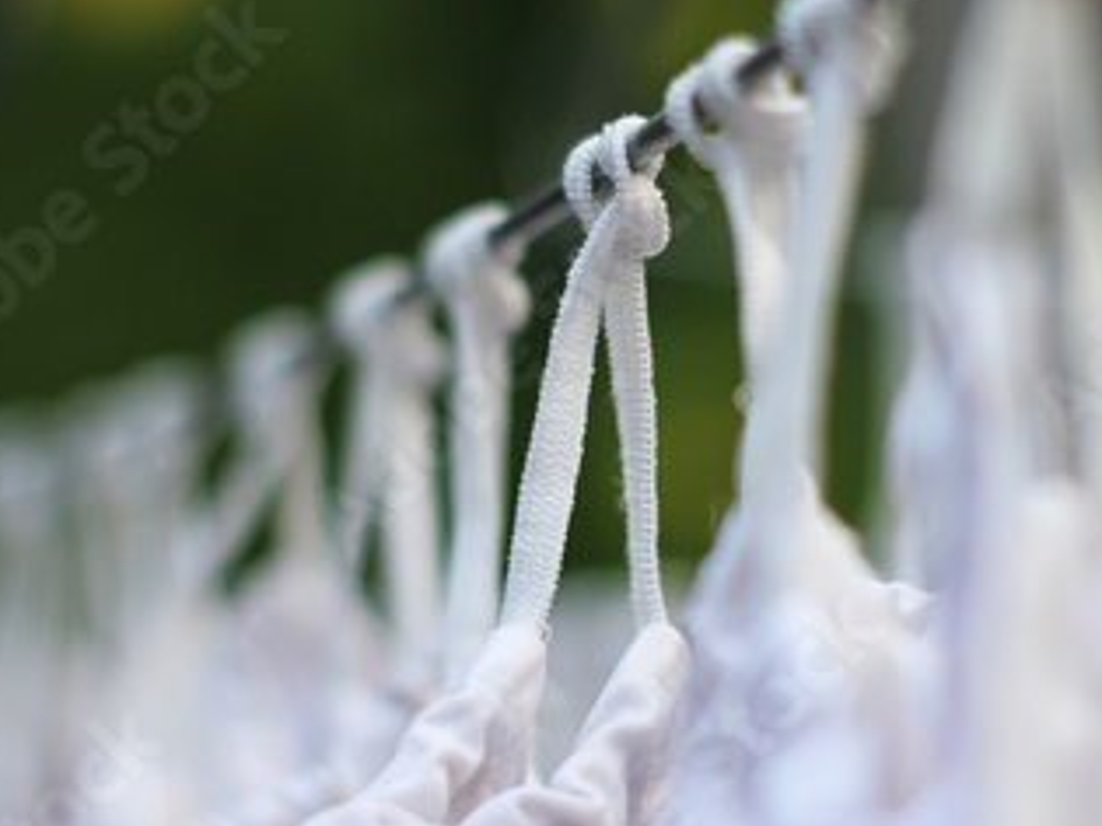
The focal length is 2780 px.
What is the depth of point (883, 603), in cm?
30.4
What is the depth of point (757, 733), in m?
0.29
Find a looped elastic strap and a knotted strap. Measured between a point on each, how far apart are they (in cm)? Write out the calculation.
Looped elastic strap: pixel (820, 211), depth ≈ 28.9 cm
Knotted strap: pixel (575, 372), depth ≈ 32.8 cm
Gap in the image plane ≈ 3.1 cm
Depth gap = 32.8 - 28.9 = 3.9 cm
Straight-line distance = √(gap in the image plane² + depth gap²) = √(3.1² + 3.9²) = 5.0 cm
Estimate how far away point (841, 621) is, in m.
0.30
